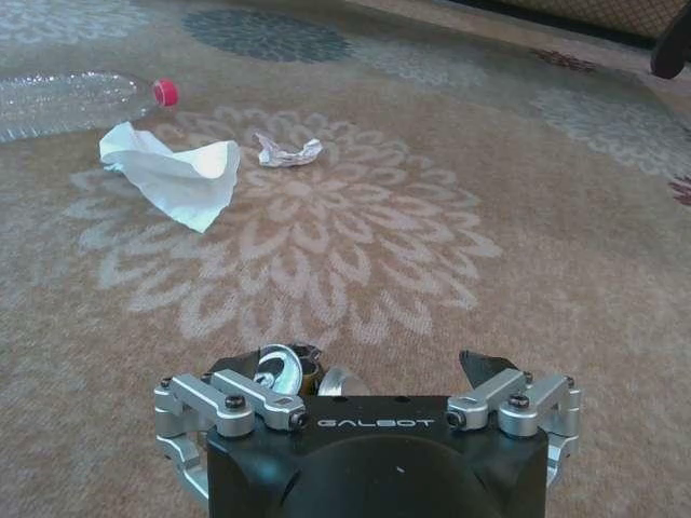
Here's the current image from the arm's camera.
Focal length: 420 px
I need to know which of the spot at 103,498 and the spot at 133,331 is farther from the camera.
the spot at 133,331
